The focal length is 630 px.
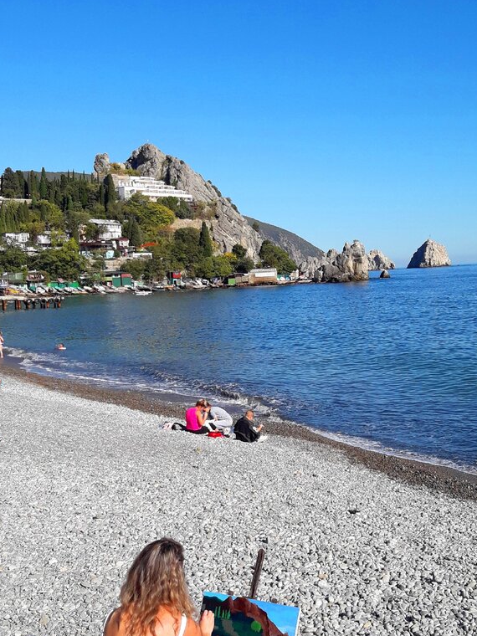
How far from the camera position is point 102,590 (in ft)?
24.3

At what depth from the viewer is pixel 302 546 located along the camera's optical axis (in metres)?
8.92

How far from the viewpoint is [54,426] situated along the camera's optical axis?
17.7 m

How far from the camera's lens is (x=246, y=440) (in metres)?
16.8

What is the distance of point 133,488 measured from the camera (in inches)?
459

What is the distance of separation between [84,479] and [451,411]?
548 inches

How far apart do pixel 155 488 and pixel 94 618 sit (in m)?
4.94

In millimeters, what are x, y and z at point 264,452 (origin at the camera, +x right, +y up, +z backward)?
(660, -3379, -15505)

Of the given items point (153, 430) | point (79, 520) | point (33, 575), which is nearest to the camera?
point (33, 575)

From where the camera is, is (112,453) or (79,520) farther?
(112,453)

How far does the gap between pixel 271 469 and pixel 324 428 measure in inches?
266

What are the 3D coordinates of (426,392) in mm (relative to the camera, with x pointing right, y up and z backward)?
(7538, -3009, -24898)

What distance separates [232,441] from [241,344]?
27.6m

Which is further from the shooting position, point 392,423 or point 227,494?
point 392,423

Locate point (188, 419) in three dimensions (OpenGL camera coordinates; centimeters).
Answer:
(-143, -295, -1789)

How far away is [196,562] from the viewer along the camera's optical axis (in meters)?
8.34

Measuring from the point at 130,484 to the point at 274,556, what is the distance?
13.8ft

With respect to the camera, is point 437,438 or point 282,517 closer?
point 282,517

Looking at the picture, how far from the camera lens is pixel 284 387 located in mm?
27759

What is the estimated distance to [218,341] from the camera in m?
46.1

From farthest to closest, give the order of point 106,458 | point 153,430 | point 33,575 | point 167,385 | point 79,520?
point 167,385
point 153,430
point 106,458
point 79,520
point 33,575

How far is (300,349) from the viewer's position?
4079 centimetres

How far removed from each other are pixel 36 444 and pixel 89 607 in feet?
28.5
